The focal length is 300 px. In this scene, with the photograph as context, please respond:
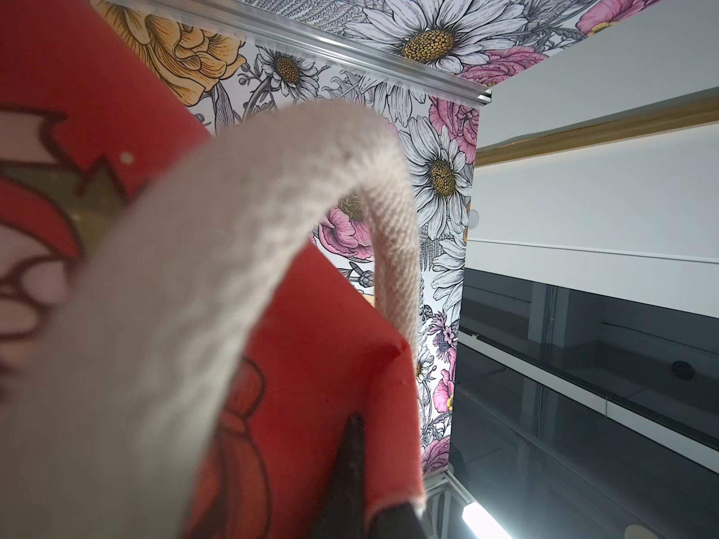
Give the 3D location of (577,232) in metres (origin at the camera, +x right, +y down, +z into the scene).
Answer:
(1.203, -0.193, 1.624)

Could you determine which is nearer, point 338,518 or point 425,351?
point 338,518

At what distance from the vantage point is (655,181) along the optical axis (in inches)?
50.77

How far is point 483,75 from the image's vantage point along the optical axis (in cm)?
72.2

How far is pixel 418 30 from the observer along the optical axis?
1.862 feet

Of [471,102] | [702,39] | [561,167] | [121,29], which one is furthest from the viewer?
[561,167]

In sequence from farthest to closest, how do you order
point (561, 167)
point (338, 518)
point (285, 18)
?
point (561, 167) → point (285, 18) → point (338, 518)

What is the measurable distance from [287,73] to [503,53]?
45.7 centimetres

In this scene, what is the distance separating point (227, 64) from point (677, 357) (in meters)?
2.906

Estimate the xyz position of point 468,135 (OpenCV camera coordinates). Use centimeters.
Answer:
(30.2, -34.8, 82.1)

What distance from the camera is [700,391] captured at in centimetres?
187.9

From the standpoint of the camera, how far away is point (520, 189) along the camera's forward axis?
76.62 inches

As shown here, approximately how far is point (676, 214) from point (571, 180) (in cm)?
49.3

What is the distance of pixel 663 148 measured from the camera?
125.3 cm

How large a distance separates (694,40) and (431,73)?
1325mm

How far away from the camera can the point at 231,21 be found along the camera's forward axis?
20.78 inches

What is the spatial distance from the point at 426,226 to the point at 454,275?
0.174m

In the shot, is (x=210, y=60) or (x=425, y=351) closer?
(x=210, y=60)

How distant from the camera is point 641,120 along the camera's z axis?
1.317m

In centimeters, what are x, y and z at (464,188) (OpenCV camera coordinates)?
(29.9, -21.6, 84.5)

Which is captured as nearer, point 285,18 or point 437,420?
point 285,18

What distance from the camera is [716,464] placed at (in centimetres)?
114.6

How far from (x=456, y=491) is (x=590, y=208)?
4.795 feet
